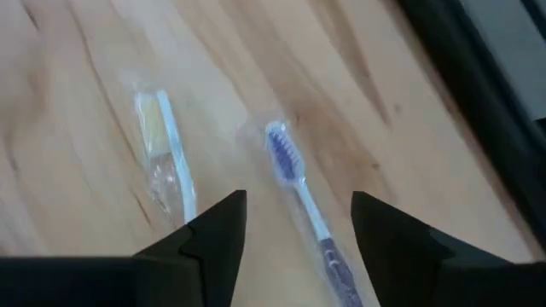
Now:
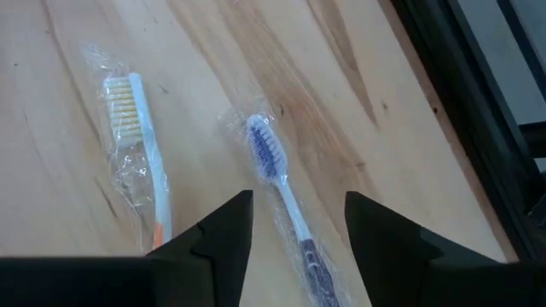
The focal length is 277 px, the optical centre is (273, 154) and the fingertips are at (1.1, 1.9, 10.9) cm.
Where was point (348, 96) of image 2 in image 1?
[361, 101]
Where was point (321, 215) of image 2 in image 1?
[339, 214]
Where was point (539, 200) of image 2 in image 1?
out of view
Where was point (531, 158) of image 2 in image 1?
out of view
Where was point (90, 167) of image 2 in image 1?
[125, 176]
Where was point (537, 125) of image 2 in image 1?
out of view
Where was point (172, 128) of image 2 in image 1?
[197, 138]
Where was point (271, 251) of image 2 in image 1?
[293, 249]
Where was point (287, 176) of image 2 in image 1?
[305, 179]
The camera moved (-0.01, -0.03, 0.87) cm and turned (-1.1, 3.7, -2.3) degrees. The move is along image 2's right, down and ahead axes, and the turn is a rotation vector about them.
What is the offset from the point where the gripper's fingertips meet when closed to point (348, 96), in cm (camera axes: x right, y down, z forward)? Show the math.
In image 1: (361, 101)
Lens distortion: small
Without the rotation = (361, 101) rotated by (1.1, -3.7, 2.3) degrees = (344, 100)
Shift in x = 344 - 348 = -4 px, too small to triangulate
Depth ≈ 14.9 cm
Right of the camera = (x - centre x) * depth / focal length = (348 - 273) * 14.9 / 277 = 4.0 cm
Down from the camera = (y - centre y) * depth / focal length = (96 - 154) * 14.9 / 277 = -3.1 cm
Offset = (right, down, depth) - fingertips = (4.0, -3.1, 14.9) - (1.1, 1.9, 10.9) = (2.9, -5.0, 4.0) cm
Is that point where the fingertips would close? no
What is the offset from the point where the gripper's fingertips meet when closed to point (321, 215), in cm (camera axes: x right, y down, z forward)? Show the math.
In image 1: (339, 214)
Lens distortion: small
Without the rotation = (339, 214) rotated by (1.1, -3.7, 2.3) degrees = (318, 210)
Shift in y = 210 - 215 = -5 px, too small to triangulate
Depth ≈ 14.1 cm
Right of the camera = (x - centre x) * depth / focal length = (321 - 273) * 14.1 / 277 = 2.4 cm
Down from the camera = (y - centre y) * depth / focal length = (215 - 154) * 14.1 / 277 = 3.1 cm
Offset = (right, down, depth) - fingertips = (2.4, 3.1, 14.1) - (1.1, 1.9, 10.9) = (1.3, 1.2, 3.2) cm
Is that point where the fingertips would close? no
